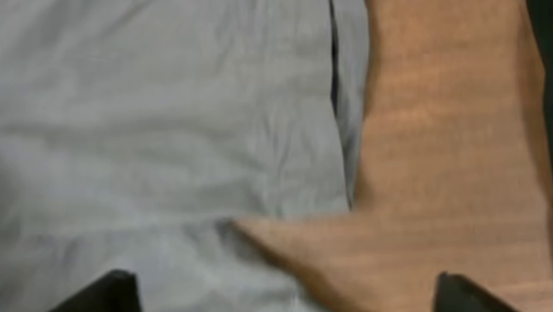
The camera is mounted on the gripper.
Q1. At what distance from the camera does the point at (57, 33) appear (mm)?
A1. Roughly 420 mm from the viewpoint.

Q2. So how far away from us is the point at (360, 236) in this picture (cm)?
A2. Depth: 33.6 cm.

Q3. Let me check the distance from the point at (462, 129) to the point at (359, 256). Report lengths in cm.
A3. I'd say 11.7 cm.

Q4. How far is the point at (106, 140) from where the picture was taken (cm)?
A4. Around 39.9 cm.

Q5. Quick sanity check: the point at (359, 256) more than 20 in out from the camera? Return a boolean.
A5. false

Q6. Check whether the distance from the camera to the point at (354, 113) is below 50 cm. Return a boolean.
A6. true

